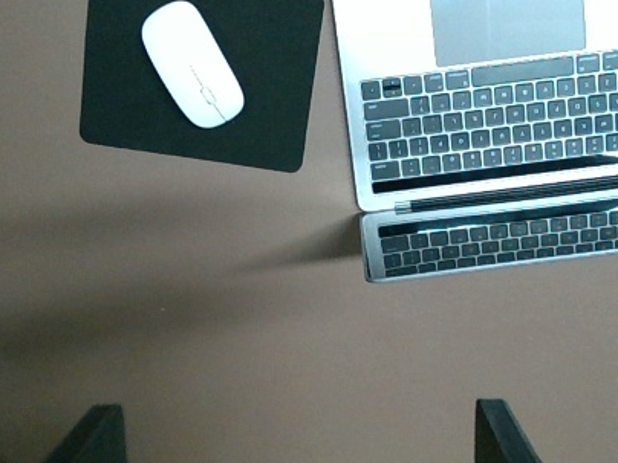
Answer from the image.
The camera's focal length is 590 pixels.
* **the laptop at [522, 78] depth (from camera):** 51 cm
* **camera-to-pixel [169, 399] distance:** 61 cm
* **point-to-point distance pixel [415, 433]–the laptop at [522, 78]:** 37 cm
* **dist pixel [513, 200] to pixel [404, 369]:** 20 cm
